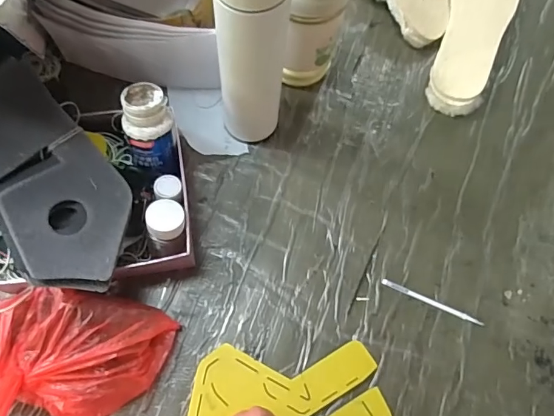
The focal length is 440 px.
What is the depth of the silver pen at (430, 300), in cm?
46.9
